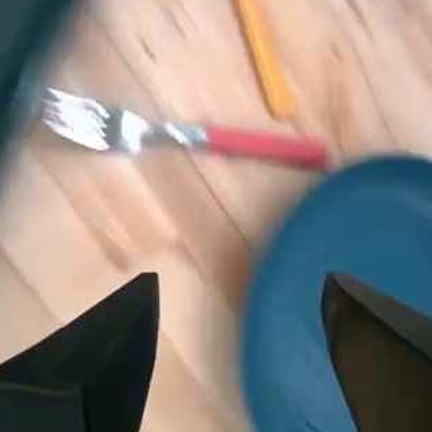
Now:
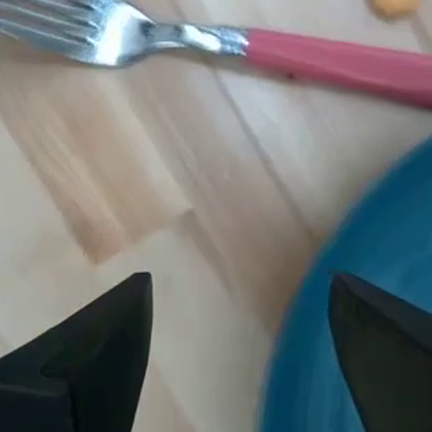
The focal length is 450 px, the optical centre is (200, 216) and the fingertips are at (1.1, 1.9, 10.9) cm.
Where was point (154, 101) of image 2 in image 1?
[154, 173]
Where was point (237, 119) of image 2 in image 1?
[202, 182]
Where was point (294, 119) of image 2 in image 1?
[234, 179]
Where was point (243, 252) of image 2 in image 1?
[212, 260]
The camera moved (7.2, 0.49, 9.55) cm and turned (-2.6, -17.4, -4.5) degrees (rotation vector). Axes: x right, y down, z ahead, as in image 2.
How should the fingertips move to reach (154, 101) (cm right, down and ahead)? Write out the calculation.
In image 1: (154, 173)
Lens distortion: small
With the camera's turn undone = (154, 173) rotated by (2.6, 17.4, 4.5) degrees = (297, 153)
Disparity in x = 297 - 154 = 143 px
Pixels from centre = 297 - 200 = 97 px
Depth = (focal length * move right - pixels from centre * move ahead) / disparity = (450 * 7.2 - 97 * 9.55) / 143 = (3240 - 926.35) / 143 = 2313.65 / 143 = 16.2 cm
Right of the camera = (x - centre x) * depth / focal length = (154 - 200) * 16.2 / 450 = -1.7 cm
Down from the camera = (y - centre y) * depth / focal length = (101 - 216) * 16.2 / 450 = -4.1 cm
From the fingertips = (right, down, depth) - fingertips = (-1.7, -4.1, 16.2) - (1.1, 1.9, 10.9) = (-2.8, -6.0, 5.3) cm
If I closed now, would that point be between the fingertips? no
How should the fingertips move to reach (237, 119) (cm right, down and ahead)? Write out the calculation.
In image 1: (202, 182)
Lens distortion: small
With the camera's turn undone = (202, 182) rotated by (2.6, 17.4, 4.5) degrees = (347, 165)
Disparity in x = 347 - 237 = 110 px
Pixels from centre = 347 - 200 = 147 px
Depth = (focal length * move right - pixels from centre * move ahead) / disparity = (450 * 7.2 - 147 * 9.55) / 110 = (3240 - 1403.85) / 110 = 1836.15 / 110 = 16.7 cm
Right of the camera = (x - centre x) * depth / focal length = (237 - 200) * 16.7 / 450 = 1.4 cm
Down from the camera = (y - centre y) * depth / focal length = (119 - 216) * 16.7 / 450 = -3.6 cm
From the fingertips = (right, down, depth) - fingertips = (1.4, -3.6, 16.7) - (1.1, 1.9, 10.9) = (0.3, -5.5, 5.8) cm
If I closed now, would that point be between the fingertips? no
